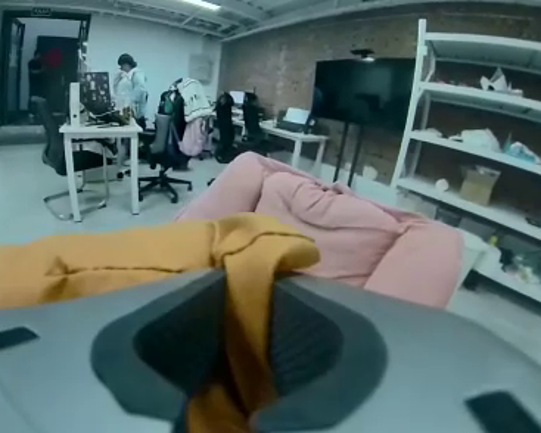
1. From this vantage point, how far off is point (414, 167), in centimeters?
From the lens, point (414, 167) is about 215.8 cm away.
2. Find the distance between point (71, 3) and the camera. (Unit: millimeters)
In this image, the depth of point (71, 3) is roughly 1779 mm.
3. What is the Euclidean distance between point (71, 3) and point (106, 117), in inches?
The estimated distance from point (106, 117) to point (71, 3) is 137.8 in.
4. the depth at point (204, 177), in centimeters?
The distance between the lens and point (204, 177) is 283.4 cm.
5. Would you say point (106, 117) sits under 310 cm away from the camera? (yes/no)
yes
